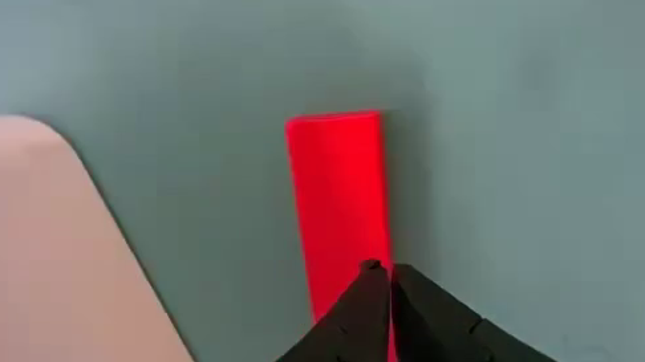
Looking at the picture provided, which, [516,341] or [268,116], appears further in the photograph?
[268,116]

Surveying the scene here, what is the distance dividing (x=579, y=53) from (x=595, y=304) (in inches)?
3.04

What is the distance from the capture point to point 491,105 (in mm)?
121

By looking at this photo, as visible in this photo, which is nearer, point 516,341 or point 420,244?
point 516,341

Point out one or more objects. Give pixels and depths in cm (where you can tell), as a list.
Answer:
- bright red bar (337,230): 12.5 cm
- pale rounded-cornered white bin (16,255)

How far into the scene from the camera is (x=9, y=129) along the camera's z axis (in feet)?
0.450

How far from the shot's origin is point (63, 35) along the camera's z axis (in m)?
0.140

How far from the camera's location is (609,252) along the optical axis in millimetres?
124

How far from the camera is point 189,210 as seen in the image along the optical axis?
0.483 feet

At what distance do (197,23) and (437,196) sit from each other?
0.290 feet

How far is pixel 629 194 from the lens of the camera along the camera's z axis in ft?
0.390

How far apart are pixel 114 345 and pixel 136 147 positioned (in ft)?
0.207

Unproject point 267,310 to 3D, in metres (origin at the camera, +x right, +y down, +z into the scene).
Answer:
(-0.019, 0.046, 0.151)

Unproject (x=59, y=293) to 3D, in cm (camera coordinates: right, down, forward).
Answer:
(-7.5, 3.2, 12.6)

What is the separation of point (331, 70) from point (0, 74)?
0.109 m

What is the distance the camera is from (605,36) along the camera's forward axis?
0.365 ft

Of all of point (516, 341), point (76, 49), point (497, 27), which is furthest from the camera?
point (76, 49)

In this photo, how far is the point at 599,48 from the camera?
0.368 ft
